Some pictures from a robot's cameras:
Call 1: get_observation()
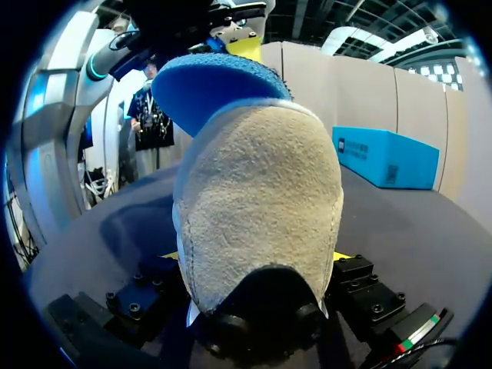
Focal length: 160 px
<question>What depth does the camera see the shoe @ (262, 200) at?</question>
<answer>5.6 centimeters</answer>
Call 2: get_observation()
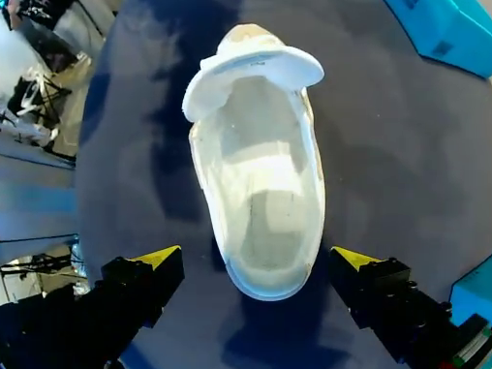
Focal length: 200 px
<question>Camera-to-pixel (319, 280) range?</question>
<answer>21.4 centimeters</answer>
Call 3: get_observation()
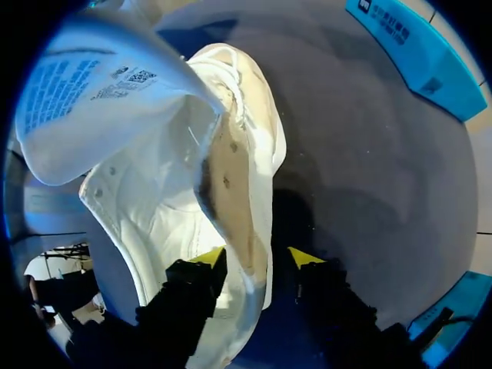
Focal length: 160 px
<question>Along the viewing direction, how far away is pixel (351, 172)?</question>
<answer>14.6 centimeters</answer>
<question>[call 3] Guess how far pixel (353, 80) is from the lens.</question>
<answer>15.5 centimeters</answer>
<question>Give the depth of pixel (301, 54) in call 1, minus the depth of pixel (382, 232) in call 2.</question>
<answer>101.4 centimeters</answer>
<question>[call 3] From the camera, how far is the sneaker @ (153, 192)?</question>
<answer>16.0 centimeters</answer>
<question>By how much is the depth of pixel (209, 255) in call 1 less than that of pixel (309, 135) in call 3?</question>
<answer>10.0 centimeters</answer>
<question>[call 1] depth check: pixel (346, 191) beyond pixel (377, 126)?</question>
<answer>no</answer>
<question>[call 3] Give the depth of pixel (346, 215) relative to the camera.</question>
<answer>14.3 centimeters</answer>
